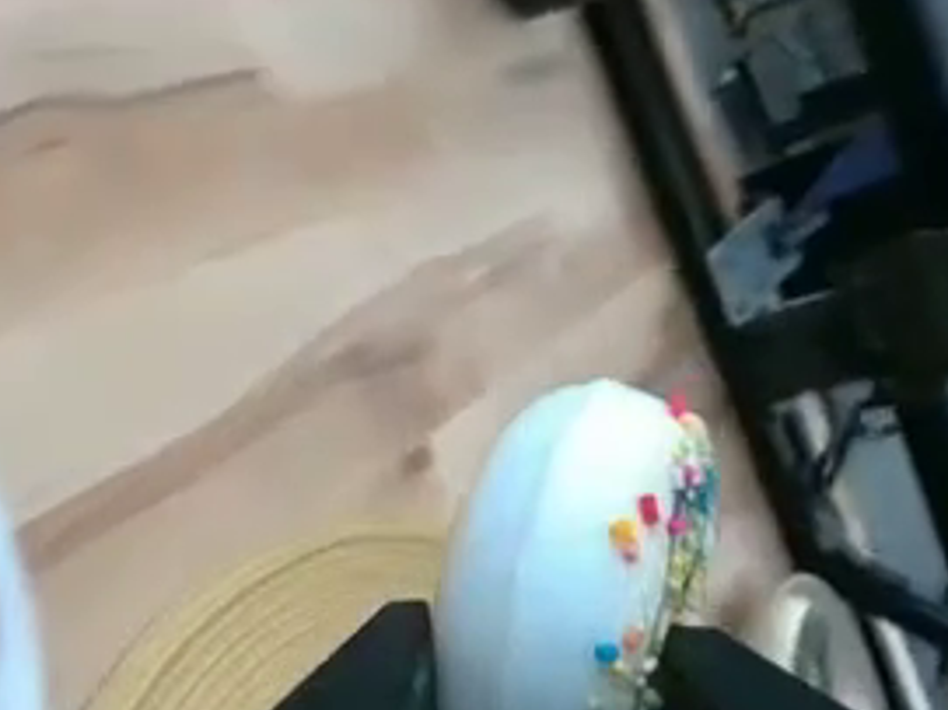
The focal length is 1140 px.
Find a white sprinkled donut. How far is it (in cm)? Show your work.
Position in the image: (571, 645)
Endpoints: (433, 610), (659, 658)
Size in the image = √((659 − 433)² + (658 − 610)²) = 231 px
True size ≈ 1.9 cm
Distance from the camera = focal length × true size / size in the image = 1140 × 1.9 / 231 = 9.4 cm
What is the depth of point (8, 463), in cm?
27.6
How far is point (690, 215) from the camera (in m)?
0.689
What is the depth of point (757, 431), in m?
0.714
